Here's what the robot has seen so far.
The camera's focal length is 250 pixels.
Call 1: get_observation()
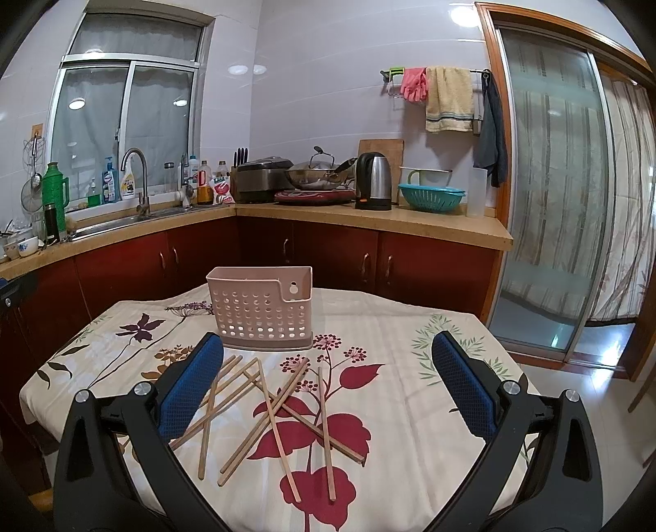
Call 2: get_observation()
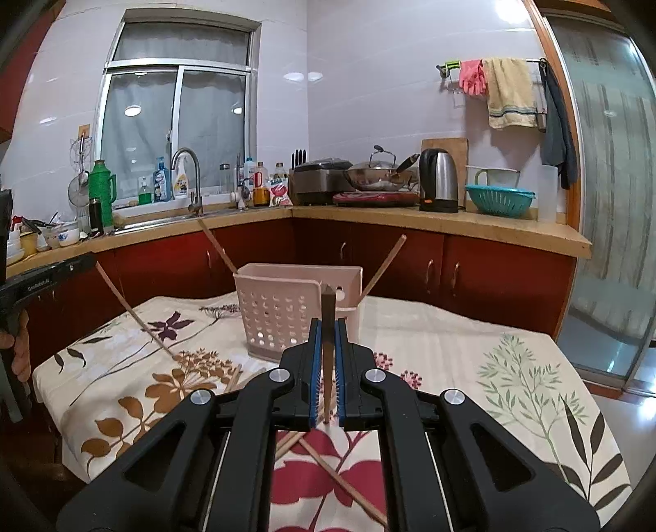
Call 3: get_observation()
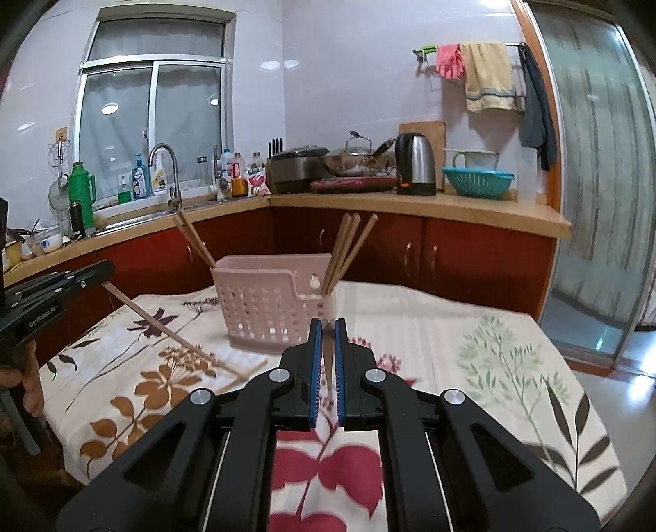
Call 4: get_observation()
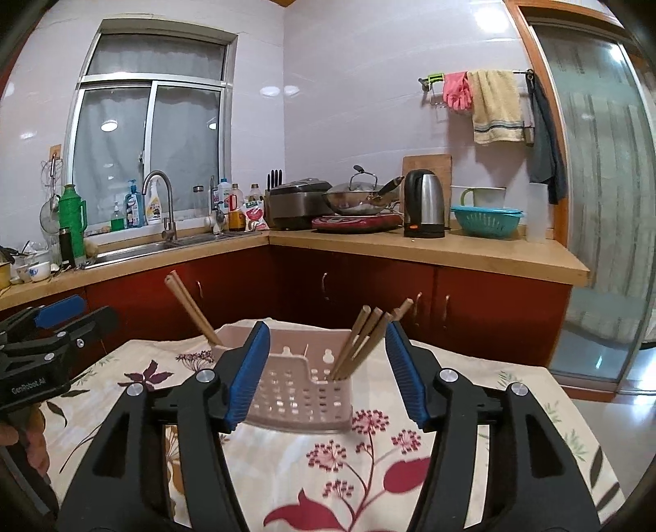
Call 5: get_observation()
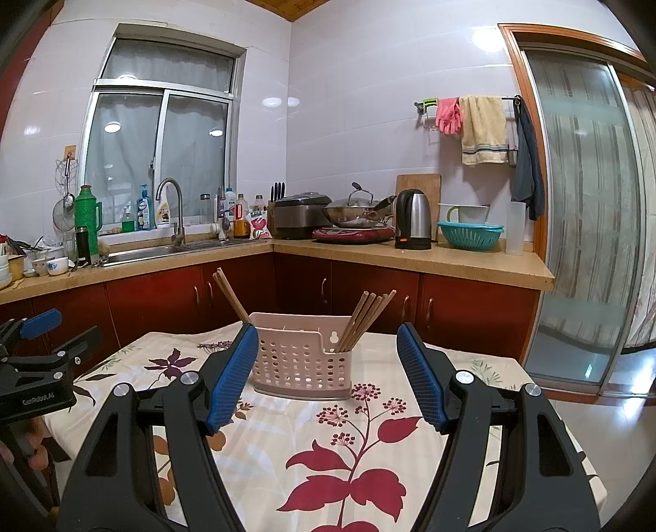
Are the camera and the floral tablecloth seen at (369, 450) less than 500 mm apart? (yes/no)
Yes

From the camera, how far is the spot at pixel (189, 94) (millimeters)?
1285

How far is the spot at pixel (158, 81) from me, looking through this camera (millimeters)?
1120

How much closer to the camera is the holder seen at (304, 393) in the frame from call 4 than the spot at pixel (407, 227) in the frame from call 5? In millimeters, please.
623

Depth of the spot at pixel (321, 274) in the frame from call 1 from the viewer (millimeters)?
965

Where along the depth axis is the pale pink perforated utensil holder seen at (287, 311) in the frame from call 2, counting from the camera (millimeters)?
349

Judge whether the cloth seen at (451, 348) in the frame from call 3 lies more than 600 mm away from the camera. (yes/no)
No

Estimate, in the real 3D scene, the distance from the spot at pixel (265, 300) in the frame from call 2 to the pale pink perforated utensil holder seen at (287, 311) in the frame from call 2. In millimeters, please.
36

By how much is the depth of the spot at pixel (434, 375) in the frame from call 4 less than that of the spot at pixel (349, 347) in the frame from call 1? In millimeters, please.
389

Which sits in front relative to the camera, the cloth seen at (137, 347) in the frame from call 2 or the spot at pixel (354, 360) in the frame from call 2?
spot at pixel (354, 360) in the frame from call 2

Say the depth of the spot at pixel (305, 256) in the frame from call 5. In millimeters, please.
1078

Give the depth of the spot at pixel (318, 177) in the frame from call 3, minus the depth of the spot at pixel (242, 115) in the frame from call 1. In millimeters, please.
-414

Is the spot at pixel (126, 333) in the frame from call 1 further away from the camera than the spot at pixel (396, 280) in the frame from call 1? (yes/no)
No

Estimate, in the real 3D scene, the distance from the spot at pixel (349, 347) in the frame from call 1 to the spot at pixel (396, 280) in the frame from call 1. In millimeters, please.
401

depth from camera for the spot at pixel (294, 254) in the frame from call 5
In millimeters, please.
1121

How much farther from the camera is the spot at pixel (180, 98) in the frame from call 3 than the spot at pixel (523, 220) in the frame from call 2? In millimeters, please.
543

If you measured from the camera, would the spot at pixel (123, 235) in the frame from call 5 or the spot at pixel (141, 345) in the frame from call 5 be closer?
spot at pixel (141, 345) in the frame from call 5

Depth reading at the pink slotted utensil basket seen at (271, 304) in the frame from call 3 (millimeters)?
353

